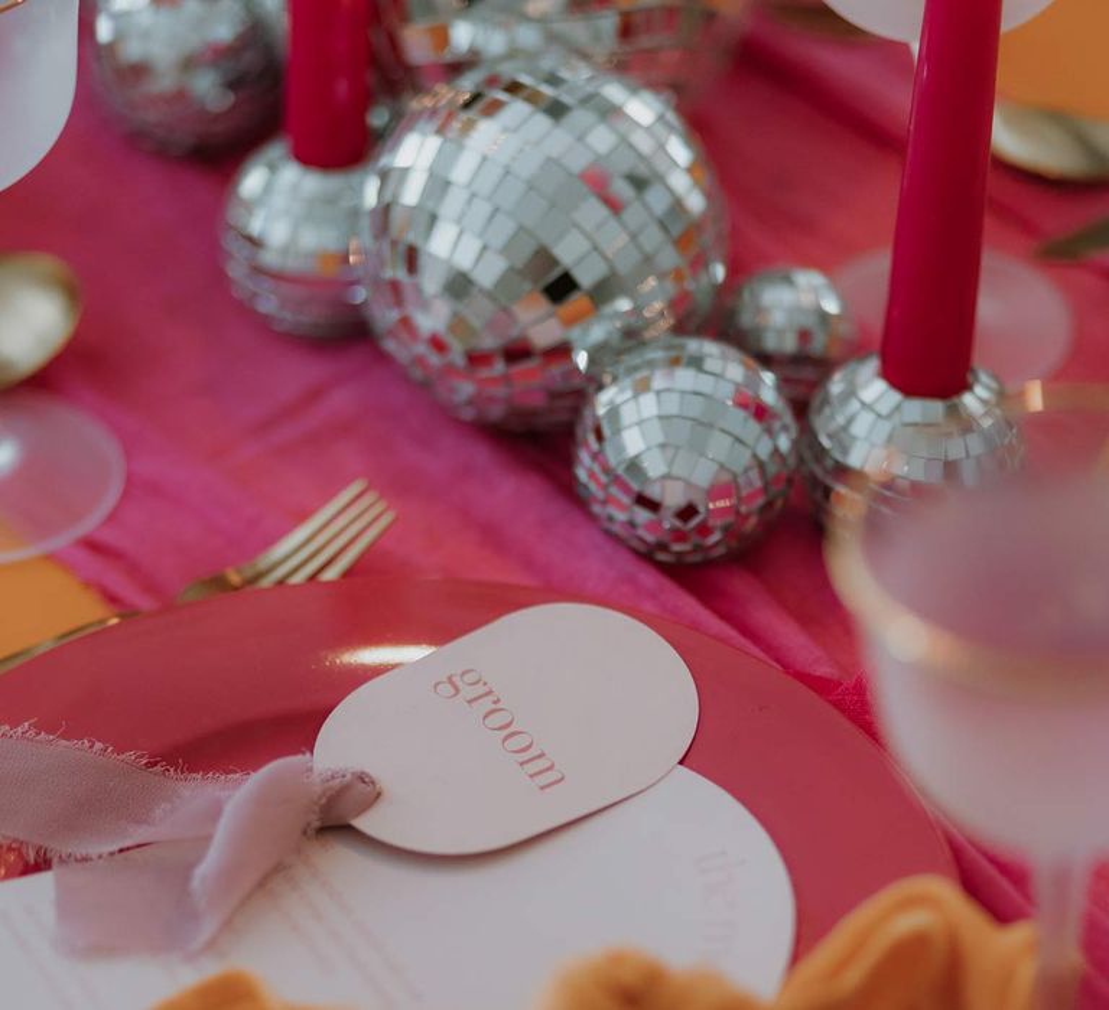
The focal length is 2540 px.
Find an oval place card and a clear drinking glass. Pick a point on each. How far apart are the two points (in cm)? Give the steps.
Oval place card: at (514, 727), depth ≈ 56.5 cm
Clear drinking glass: at (1002, 315), depth ≈ 73.7 cm
Offset in the image plane ≈ 17.4 cm
Depth offset = 73.7 - 56.5 = 17.2 cm
Total distance = sqrt(offset in the image plane^2 + depth offset^2) = sqrt(17.4^2 + 17.2^2) = 24.5 cm
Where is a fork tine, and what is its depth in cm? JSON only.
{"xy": [327, 540], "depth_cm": 65.3}
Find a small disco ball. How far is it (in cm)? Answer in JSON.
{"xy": [535, 233], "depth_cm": 64.7}
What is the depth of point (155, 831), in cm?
54.1
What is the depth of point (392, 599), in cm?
59.4
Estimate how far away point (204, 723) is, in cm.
56.5
